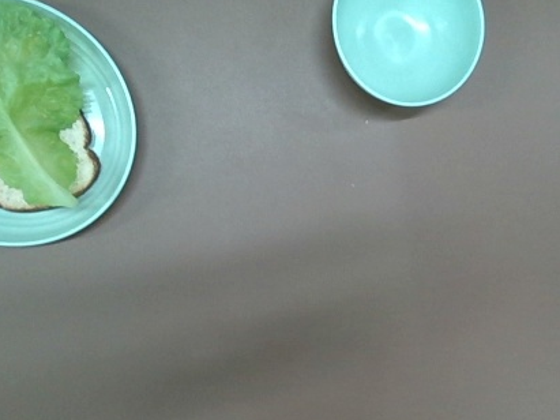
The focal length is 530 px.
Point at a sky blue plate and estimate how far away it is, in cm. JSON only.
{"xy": [408, 22], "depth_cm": 48.9}
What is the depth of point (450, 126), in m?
0.523
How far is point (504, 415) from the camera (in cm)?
59.2
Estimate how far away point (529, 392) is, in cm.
59.3
